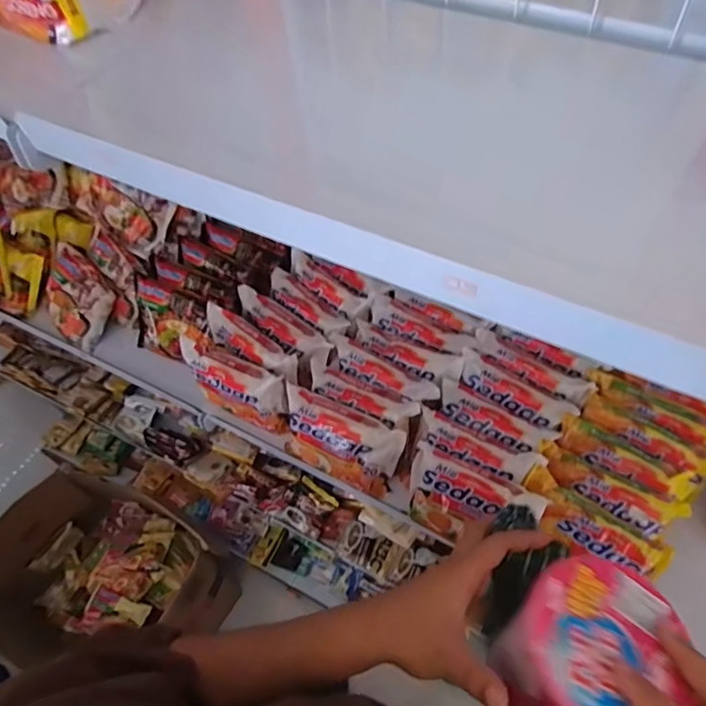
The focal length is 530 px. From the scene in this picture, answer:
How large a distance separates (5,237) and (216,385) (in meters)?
0.46

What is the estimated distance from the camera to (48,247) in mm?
857

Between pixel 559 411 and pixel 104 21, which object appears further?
pixel 559 411

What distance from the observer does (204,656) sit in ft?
1.26

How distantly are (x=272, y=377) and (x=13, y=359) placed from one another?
1.03 metres

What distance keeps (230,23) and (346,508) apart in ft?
2.51

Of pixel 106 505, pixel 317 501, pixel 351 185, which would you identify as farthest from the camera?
pixel 106 505

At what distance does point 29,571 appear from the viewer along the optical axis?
1.37 metres

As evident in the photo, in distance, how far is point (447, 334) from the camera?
2.146 feet

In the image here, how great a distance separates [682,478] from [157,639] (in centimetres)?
51.3

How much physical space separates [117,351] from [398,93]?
553 millimetres

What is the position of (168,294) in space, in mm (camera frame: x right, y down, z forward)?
(-242, -73, 724)

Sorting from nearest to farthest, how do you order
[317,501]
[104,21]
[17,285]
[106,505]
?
[104,21]
[17,285]
[317,501]
[106,505]

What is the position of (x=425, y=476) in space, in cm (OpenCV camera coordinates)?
(7.9, 13.5, 55.4)

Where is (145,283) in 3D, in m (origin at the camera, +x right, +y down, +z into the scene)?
(-0.278, -0.090, 0.744)

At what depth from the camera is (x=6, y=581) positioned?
1330 mm

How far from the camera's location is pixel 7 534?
128.8 cm

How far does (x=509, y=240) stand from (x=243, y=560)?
1.04 metres

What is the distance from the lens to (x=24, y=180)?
0.82 meters

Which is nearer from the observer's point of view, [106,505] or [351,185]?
[351,185]

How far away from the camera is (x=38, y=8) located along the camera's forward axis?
44.4 centimetres

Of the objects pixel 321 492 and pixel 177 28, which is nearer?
pixel 177 28

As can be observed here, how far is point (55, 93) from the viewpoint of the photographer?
20.69 inches
